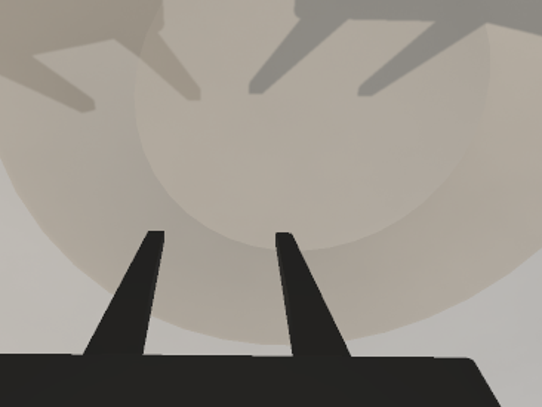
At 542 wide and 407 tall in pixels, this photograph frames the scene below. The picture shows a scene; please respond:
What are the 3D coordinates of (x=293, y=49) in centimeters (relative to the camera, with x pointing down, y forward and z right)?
(-6.2, 16.3, 0.9)

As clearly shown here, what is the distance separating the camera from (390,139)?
0.191m

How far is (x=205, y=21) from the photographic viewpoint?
0.154 meters

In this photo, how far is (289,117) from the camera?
7.07 inches

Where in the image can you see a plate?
(299, 88)

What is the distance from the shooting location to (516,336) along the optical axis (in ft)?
0.922

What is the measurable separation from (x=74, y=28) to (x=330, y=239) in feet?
0.500

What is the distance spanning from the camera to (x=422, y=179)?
20.4cm

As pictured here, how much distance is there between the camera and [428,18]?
16.3 cm

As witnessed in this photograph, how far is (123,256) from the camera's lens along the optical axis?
200mm

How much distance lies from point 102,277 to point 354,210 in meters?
0.129

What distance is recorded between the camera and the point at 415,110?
0.184 meters

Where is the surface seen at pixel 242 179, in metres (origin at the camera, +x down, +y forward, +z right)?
(-0.011, 0.194, -0.014)

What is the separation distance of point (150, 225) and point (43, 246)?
6.3cm
